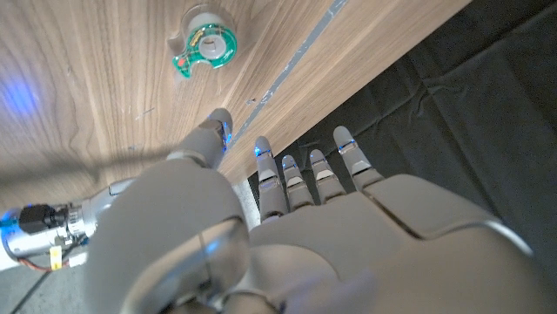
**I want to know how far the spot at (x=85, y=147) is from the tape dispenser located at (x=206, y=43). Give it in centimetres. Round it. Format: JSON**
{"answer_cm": 26}

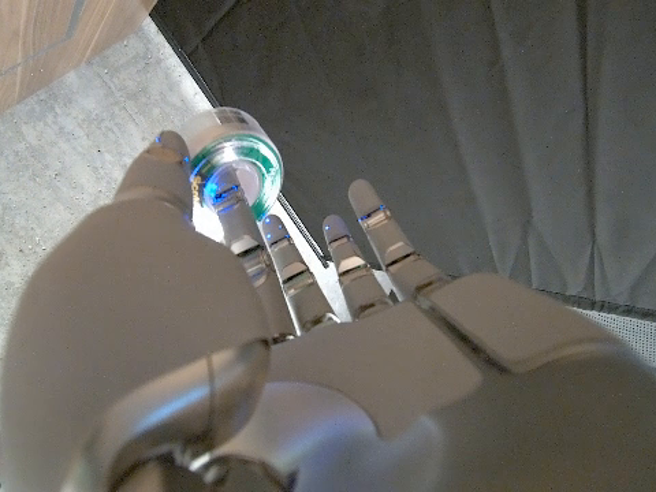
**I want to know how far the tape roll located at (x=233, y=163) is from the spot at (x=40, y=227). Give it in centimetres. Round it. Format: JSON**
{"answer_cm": 72}

